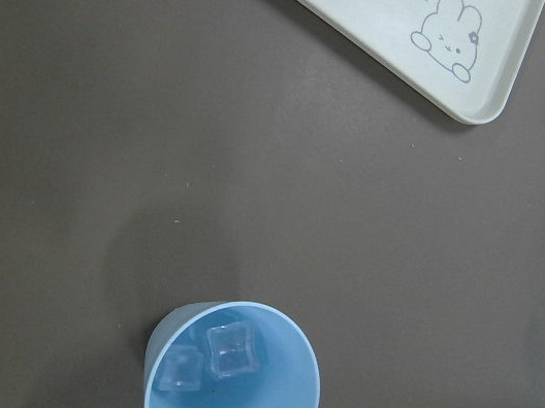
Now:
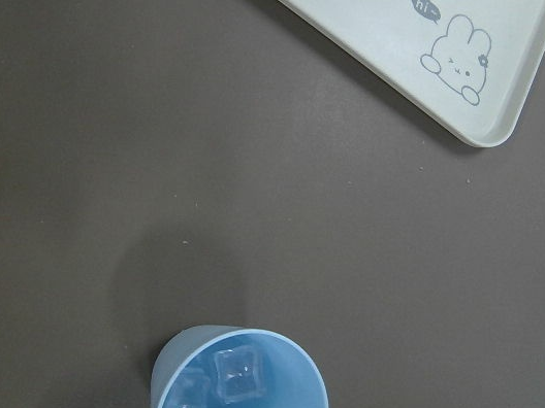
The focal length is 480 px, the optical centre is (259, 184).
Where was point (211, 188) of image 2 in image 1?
[201, 167]
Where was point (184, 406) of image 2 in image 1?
[178, 382]
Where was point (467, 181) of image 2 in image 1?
[458, 159]
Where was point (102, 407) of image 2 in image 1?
[97, 385]
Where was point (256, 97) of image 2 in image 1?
[246, 76]
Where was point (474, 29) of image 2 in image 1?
[464, 6]
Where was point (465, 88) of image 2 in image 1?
[455, 65]
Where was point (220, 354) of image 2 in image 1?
[213, 331]
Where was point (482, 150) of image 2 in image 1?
[474, 127]
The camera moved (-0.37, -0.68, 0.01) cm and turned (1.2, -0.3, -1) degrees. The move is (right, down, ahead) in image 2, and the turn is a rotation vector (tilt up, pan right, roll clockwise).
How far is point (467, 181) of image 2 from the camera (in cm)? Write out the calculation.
Same point in image 1: (458, 159)
Lens distortion: small
Corrected for the turn = (458, 159) rotated by (-1.2, 0.3, 1) degrees = (461, 173)
Shift in y = 173 - 181 = -8 px, too small to triangulate
Estimated depth ≈ 35.7 cm
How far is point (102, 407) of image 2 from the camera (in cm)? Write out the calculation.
Same point in image 1: (97, 385)
Lens distortion: small
Corrected for the turn = (97, 385) rotated by (-1.2, 0.3, 1) degrees = (95, 394)
Shift in y = 394 - 407 = -13 px
Pixels from centre = 394 - 184 = 210 px
Depth = (focal length * move down - pixels from centre * move ahead) / shift = (480 * (-0.68) - 210 * 0.01) / (-13) = (-326.4 - 2.1) / (-13) = -328.5 / (-13) = 25.3 cm
